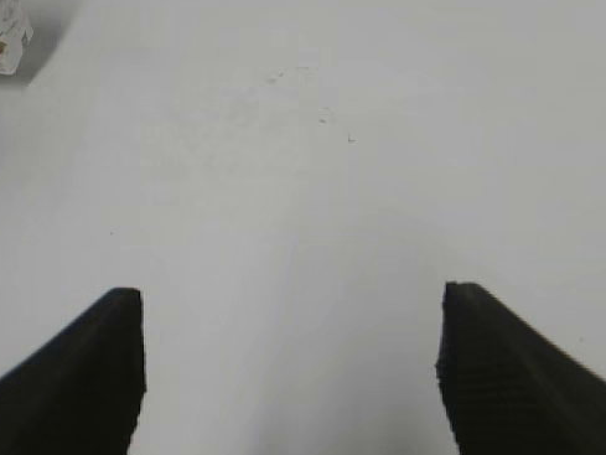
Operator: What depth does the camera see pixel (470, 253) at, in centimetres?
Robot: 40.9
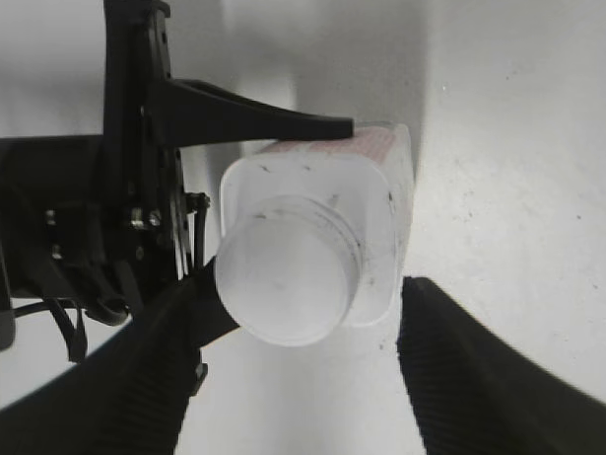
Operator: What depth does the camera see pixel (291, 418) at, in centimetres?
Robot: 32.2
